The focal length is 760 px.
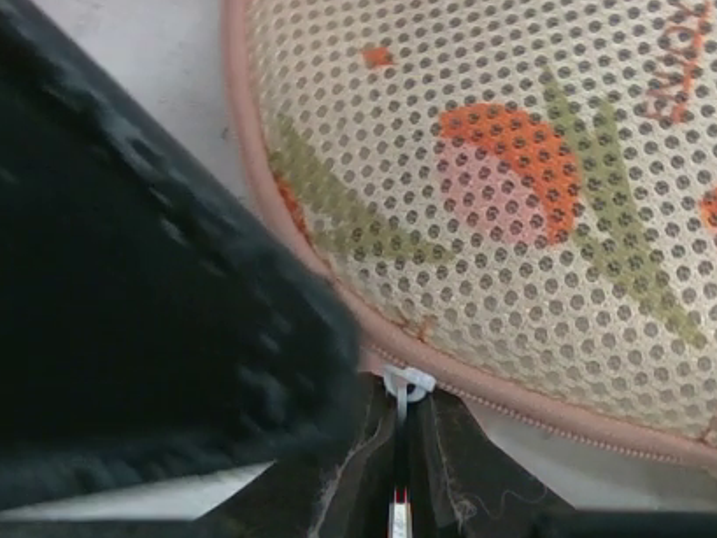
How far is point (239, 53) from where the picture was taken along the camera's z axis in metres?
0.154

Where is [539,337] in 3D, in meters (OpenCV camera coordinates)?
(0.029, 0.011, 0.121)

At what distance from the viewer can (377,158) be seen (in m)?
0.136

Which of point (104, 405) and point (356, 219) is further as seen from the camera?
point (356, 219)

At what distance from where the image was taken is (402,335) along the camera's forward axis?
0.128 metres

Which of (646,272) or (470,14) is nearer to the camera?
(646,272)

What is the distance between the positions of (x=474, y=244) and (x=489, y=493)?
5.2cm

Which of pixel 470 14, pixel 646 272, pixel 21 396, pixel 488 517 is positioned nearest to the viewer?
pixel 21 396

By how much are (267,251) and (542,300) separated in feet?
0.228

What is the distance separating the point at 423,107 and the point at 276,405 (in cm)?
8.5

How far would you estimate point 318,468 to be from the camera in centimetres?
9.4

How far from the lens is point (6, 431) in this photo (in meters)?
0.055

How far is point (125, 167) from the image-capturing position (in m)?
0.057

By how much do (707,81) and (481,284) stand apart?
0.050 m

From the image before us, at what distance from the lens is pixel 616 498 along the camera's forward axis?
159mm

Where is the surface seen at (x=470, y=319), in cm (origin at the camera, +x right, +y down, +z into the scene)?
(1.9, 0.8, 12.4)

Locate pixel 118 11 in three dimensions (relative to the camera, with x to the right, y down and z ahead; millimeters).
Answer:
(-74, -80, 244)

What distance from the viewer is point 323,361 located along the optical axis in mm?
64

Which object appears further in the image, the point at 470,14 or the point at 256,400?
the point at 470,14

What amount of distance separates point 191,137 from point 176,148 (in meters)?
0.173

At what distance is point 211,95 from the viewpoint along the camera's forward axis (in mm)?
225

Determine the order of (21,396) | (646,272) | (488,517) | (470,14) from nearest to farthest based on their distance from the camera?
(21,396) < (488,517) < (646,272) < (470,14)
